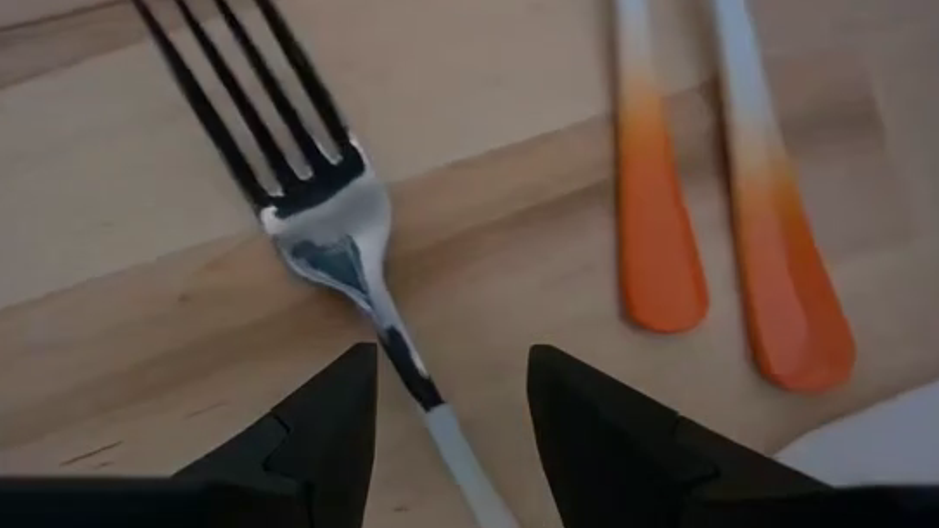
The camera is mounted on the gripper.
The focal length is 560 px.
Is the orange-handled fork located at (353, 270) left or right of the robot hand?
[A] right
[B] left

[B]

